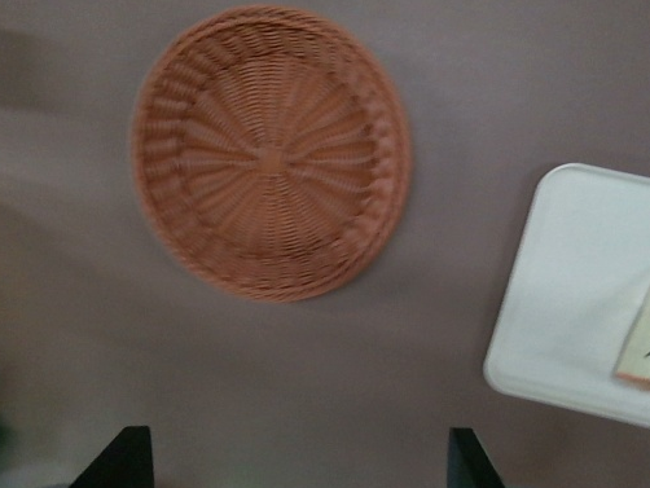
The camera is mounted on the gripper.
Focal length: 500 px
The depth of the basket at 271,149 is 54.5 cm.
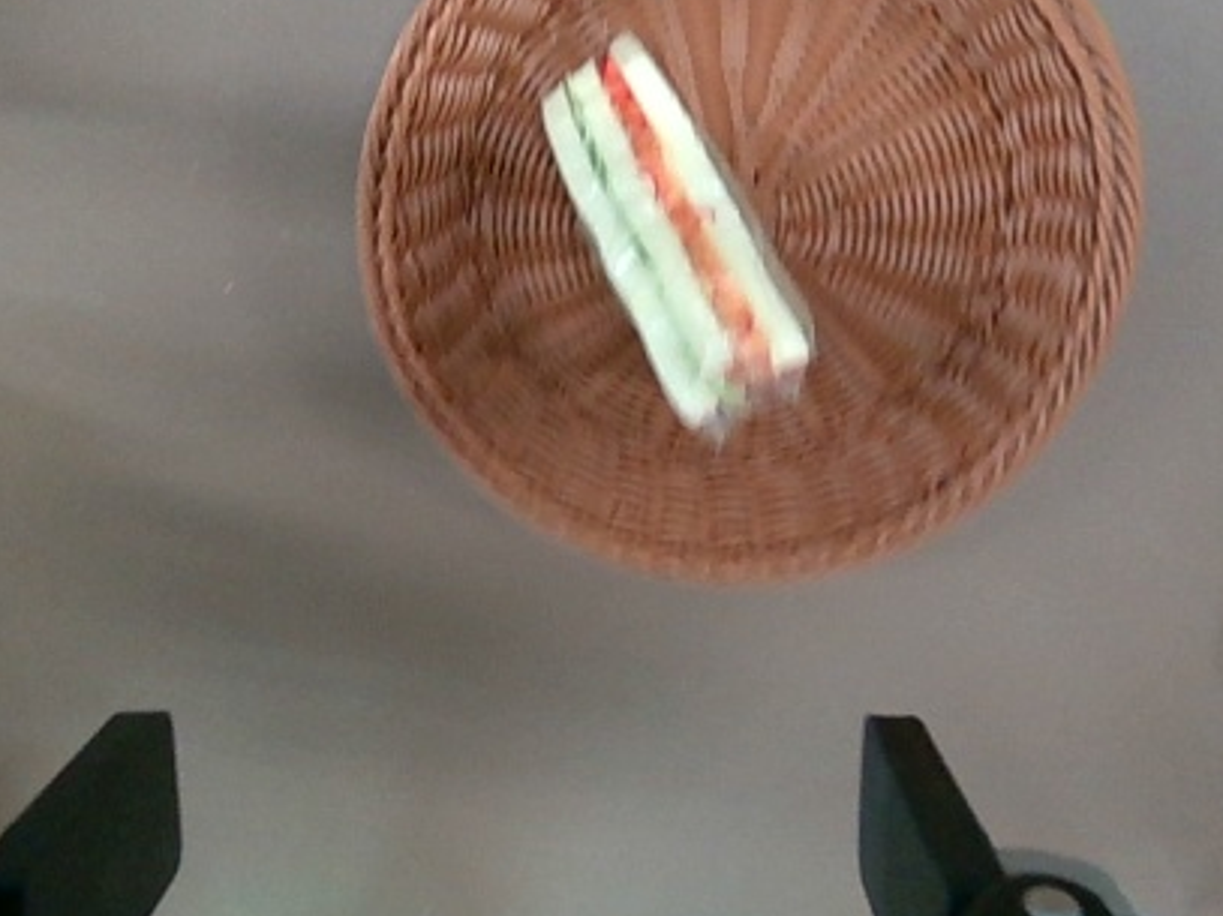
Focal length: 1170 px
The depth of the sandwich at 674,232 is 40.2 cm.
